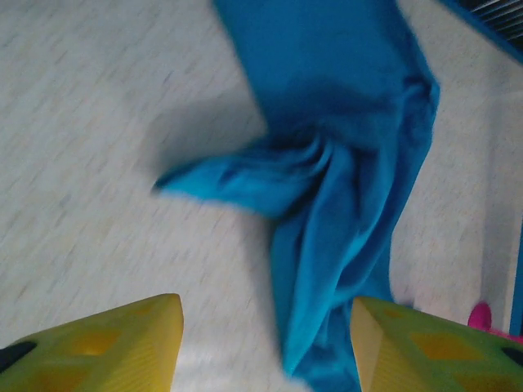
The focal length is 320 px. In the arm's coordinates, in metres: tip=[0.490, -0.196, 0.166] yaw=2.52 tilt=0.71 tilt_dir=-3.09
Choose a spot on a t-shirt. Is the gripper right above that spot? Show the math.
T-shirt: pixel (343, 163)
Spot straight below the gripper: (146, 236)
Offset right in the picture: about 0.124 m
Offset up in the picture: about 0.050 m
Picture right, in the arm's axes = (cos(yaw), sin(yaw)) = (cos(2.52), sin(2.52)) = (-0.813, 0.582)
Picture up, in the arm's axes = (-sin(yaw), cos(yaw)) = (-0.582, -0.813)
Move = offset right * picture right + offset up * picture up = 0.124 * (-0.813, 0.582) + 0.050 * (-0.582, -0.813) = (-0.130, 0.032) m
New position = tip + move = (0.490, -0.196) + (-0.130, 0.032) = (0.360, -0.164) m
Length of the move = sqrt((-0.130)^2 + 0.032^2) = 0.134 m
Lined up (within 0.02 m)? 0.134 >= 0.02, so no
